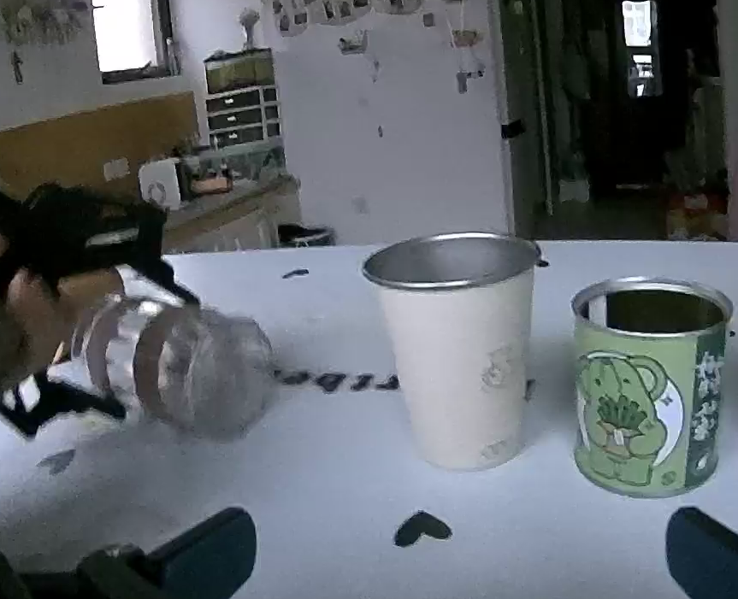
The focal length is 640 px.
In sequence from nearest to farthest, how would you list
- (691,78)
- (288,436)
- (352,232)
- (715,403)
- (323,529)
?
(715,403) → (323,529) → (288,436) → (352,232) → (691,78)

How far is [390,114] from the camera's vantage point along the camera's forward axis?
9.477 feet

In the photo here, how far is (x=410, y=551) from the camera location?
0.25 meters

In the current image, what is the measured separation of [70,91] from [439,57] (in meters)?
1.65

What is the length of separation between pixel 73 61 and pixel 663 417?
2899mm

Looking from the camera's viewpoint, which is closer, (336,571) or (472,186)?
(336,571)

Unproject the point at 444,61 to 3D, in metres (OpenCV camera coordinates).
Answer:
(0.309, -1.075, 2.707)

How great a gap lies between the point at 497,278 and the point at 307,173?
298.7 cm

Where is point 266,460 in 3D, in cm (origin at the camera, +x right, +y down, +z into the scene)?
(-5.7, 8.5, 33.2)

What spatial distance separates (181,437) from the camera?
1.204 ft

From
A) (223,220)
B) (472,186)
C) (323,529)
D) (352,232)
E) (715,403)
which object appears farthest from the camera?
(352,232)

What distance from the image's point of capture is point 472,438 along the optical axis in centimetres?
28.6

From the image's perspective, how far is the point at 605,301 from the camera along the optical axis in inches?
11.16

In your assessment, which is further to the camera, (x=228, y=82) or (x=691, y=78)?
(x=691, y=78)

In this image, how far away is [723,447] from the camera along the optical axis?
0.27 meters

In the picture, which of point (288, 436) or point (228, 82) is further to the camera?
point (228, 82)

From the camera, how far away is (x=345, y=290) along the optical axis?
1.913 feet

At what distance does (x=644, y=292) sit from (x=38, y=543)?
12.99 inches

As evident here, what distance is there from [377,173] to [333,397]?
270.4cm

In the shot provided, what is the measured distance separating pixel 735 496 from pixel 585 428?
0.08 m

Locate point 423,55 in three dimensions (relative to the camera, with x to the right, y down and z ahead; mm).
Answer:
(219, -1112, 2735)

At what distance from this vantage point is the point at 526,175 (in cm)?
321.4

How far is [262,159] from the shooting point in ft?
9.96
